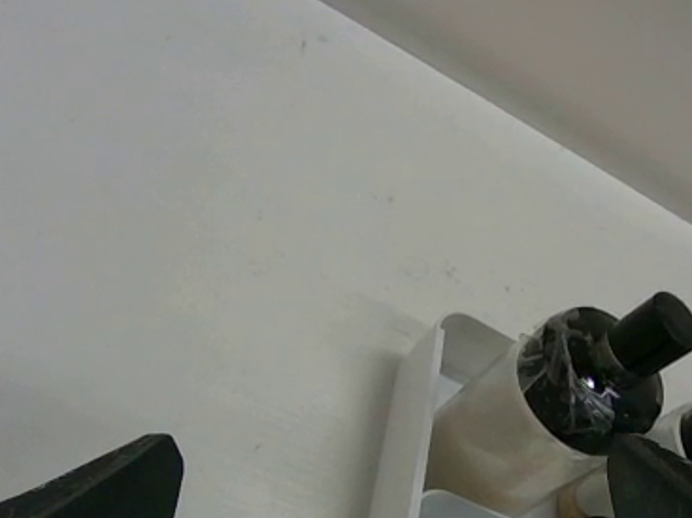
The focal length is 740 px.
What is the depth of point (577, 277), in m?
0.516
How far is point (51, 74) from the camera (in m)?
0.370
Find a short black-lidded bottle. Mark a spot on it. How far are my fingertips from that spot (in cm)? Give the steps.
Where the fingertips would meet: pixel (390, 452), depth ≈ 14.9 cm
Short black-lidded bottle: pixel (534, 424), depth ≈ 28.4 cm
Forward = object depth - fingertip depth = 28.4 - 14.9 = 13.5 cm
Right of the fingertips ≈ 5.1 cm
Down from the fingertips ≈ 0.4 cm
Total distance = sqrt(forward^2 + right^2 + down^2) = sqrt(13.5^2 + 5.1^2 + 0.4^2) = 14.4 cm
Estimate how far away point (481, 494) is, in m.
0.319
